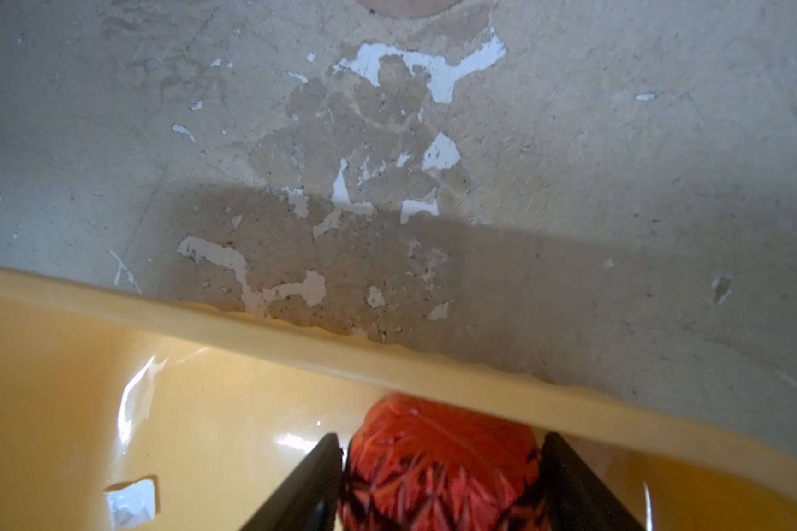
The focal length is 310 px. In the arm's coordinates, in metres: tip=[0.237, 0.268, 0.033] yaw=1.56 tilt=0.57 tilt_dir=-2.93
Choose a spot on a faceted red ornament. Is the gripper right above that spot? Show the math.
Faceted red ornament: pixel (443, 465)
Going straight down, the gripper lands at: (442, 452)
Gap right in the image ≈ 0.004 m
Gap up in the image ≈ 0.008 m (measured in the arm's xy plane; from this camera angle, the point appears below the landing spot)
Image right, in the arm's axes = (cos(yaw), sin(yaw)) = (cos(1.56), sin(1.56)) = (0.011, 1.000)
Image up, in the arm's axes = (-sin(yaw), cos(yaw)) = (-1.000, 0.011)
Move = gap right × image right + gap up × image up = 0.004 × (0.011, 1.000) + 0.008 × (-1.000, 0.011) = (-0.008, 0.004) m
Goal = tip + move = (0.237, 0.268) + (-0.008, 0.004) = (0.229, 0.272) m
Length of the move = √((-0.008)² + 0.004²) = 0.009 m
Lined up (within 0.02 m)? 0.009 < 0.02, so yes
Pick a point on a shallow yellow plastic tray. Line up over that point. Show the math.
Shallow yellow plastic tray: pixel (188, 396)
Going straight down, the gripper lands at: (442, 452)
Gap right in the image ≈ -0.109 m
Gap up in the image ≈ 0.005 m
Image right, in the arm's axes = (cos(yaw), sin(yaw)) = (cos(1.56), sin(1.56)) = (0.011, 1.000)
Image up, in the arm's axes = (-sin(yaw), cos(yaw)) = (-1.000, 0.011)
Move = gap right × image right + gap up × image up = -0.109 × (0.011, 1.000) + 0.005 × (-1.000, 0.011) = (-0.006, -0.109) m
Goal = tip + move = (0.237, 0.268) + (-0.006, -0.109) = (0.231, 0.159) m
Length of the move = √((-0.006)² + (-0.109)²) = 0.109 m
Lined up before moving (within 0.02 m)? 0.109 ≥ 0.02, so no
